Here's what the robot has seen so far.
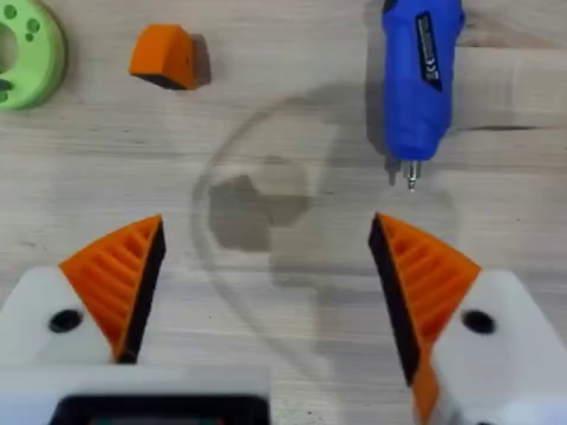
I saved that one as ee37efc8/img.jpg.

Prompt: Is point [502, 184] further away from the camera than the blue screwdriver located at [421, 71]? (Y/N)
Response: Y

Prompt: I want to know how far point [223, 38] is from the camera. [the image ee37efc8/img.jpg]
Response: About 32.5 centimetres

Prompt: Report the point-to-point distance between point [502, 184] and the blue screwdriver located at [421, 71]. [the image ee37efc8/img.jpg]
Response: About 12.2 centimetres

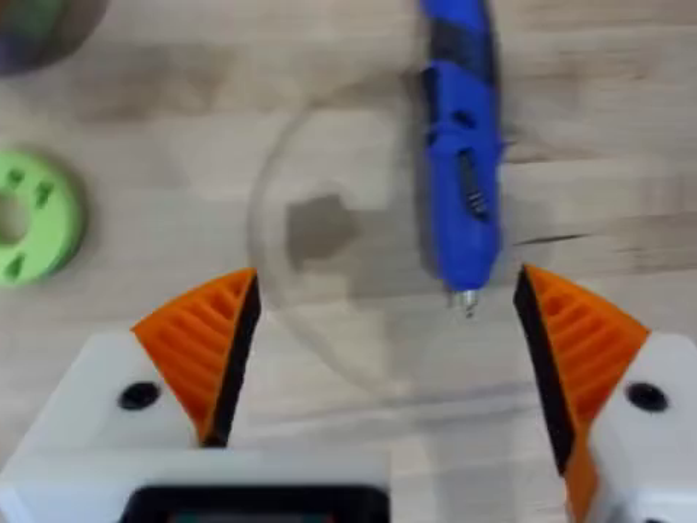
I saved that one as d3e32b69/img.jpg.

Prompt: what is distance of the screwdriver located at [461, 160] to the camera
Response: About 34.1 centimetres

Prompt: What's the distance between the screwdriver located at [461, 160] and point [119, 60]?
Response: About 23.7 centimetres

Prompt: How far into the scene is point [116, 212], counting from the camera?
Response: About 38.2 centimetres

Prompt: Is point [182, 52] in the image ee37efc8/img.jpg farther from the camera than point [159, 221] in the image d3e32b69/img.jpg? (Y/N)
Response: N

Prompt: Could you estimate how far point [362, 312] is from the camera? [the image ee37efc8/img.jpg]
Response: About 36.3 centimetres

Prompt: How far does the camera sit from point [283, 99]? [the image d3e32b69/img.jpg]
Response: About 37.2 centimetres

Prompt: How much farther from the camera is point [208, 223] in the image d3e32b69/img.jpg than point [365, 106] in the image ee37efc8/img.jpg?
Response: 5.1 centimetres

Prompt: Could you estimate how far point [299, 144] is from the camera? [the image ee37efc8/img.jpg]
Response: About 33.9 centimetres

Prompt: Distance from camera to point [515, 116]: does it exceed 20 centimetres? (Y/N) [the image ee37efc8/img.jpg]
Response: Y

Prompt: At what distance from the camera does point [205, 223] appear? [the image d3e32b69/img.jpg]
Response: About 38.5 centimetres

